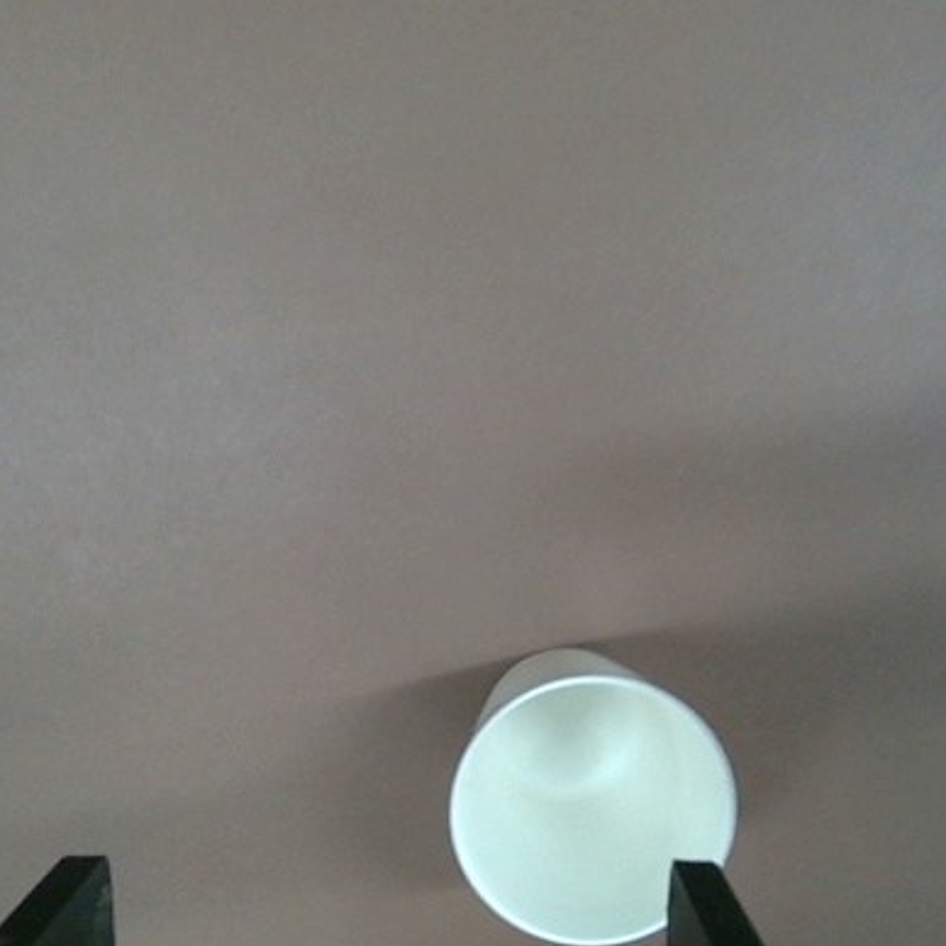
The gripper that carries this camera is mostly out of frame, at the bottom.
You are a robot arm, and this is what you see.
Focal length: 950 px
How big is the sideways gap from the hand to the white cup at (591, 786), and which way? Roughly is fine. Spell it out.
Right: six centimetres
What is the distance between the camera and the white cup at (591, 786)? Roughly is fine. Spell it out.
Thirty-four centimetres
